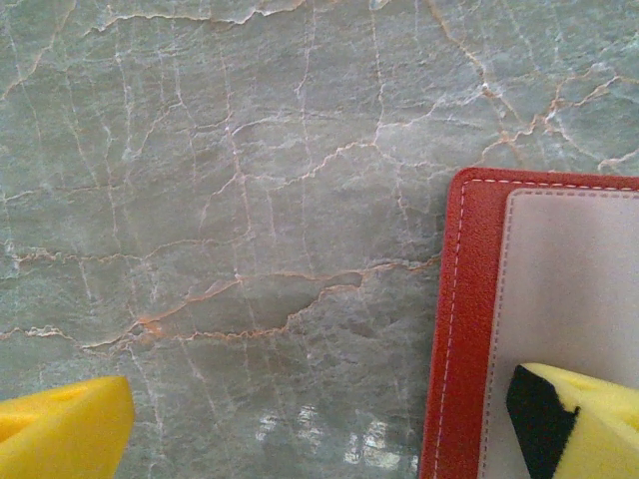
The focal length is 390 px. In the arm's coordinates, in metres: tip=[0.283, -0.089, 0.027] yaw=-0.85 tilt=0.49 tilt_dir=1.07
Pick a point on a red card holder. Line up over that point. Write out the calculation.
Red card holder: at (480, 190)
Going straight down, the gripper lands at: (332, 362)
Error right in the picture ≈ 0.040 m
Error up in the picture ≈ 0.046 m
Picture right, in the arm's axes = (cos(yaw), sin(yaw)) = (cos(-0.85), sin(-0.85)) = (0.660, -0.751)
Picture up, in the arm's axes = (-sin(yaw), cos(yaw)) = (0.751, 0.660)
Move = error right * picture right + error up * picture up = 0.040 * (0.660, -0.751) + 0.046 * (0.751, 0.660) = (0.061, 0.000) m
New position = tip + move = (0.283, -0.089) + (0.061, 0.000) = (0.344, -0.089) m
Length of the move = sqrt(0.061^2 + 0.000^2) = 0.061 m
Lined up to begin with (within 0.02 m)? 0.061 >= 0.02, so no
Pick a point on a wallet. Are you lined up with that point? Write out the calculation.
Wallet: at (540, 278)
Going straight down, the gripper lands at: (332, 362)
Error right in the picture ≈ 0.054 m
Error up in the picture ≈ 0.024 m
Picture right, in the arm's axes = (cos(yaw), sin(yaw)) = (cos(-0.85), sin(-0.85)) = (0.660, -0.751)
Picture up, in the arm's axes = (-sin(yaw), cos(yaw)) = (0.751, 0.660)
Move = error right * picture right + error up * picture up = 0.054 * (0.660, -0.751) + 0.024 * (0.751, 0.660) = (0.054, -0.025) m
New position = tip + move = (0.283, -0.089) + (0.054, -0.025) = (0.337, -0.114) m
Length of the move = sqrt(0.054^2 + (-0.025)^2) = 0.060 m
Lined up (within 0.02 m)? 0.060 >= 0.02, so no
